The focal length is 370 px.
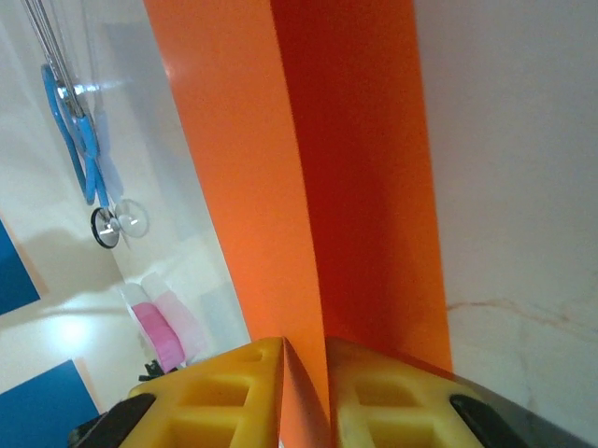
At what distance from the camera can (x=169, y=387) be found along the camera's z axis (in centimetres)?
6.6

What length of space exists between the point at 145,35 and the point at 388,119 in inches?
4.66

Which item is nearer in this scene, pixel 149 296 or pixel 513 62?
pixel 513 62

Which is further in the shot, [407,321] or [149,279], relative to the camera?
[149,279]

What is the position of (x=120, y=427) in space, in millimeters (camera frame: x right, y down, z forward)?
(-27, 31, 55)

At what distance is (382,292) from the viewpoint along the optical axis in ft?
0.257

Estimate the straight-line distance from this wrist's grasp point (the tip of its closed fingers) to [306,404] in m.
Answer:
0.012

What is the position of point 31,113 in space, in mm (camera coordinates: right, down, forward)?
(-428, -178, 585)

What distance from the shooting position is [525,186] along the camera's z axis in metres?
0.048

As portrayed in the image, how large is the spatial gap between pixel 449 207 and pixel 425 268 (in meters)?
0.014

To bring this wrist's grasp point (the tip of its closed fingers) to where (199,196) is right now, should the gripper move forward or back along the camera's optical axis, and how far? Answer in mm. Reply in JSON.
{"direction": "forward", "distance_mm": 60}

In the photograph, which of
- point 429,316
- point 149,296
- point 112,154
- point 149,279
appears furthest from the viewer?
point 149,296

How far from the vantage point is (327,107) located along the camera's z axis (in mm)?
64

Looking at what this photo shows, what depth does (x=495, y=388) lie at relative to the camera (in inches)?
2.53

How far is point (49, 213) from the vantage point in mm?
609

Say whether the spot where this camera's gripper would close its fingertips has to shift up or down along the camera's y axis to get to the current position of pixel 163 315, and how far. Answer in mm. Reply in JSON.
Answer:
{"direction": "down", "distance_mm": 64}

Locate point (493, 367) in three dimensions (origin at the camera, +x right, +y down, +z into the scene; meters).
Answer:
(0.034, 0.025, 0.063)

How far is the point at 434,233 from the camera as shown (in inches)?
2.49

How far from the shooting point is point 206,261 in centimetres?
18.3

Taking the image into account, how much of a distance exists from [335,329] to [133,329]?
0.722 metres

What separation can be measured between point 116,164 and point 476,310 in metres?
0.288

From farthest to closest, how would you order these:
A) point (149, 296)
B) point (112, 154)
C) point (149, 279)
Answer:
point (149, 296) → point (149, 279) → point (112, 154)

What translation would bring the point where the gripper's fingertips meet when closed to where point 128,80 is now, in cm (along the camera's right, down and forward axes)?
(-8.3, -10.3, 8.3)

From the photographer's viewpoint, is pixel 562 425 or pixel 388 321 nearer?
pixel 562 425

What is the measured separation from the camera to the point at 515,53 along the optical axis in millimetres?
43

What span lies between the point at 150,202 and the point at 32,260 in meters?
0.508

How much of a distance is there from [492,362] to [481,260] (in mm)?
20
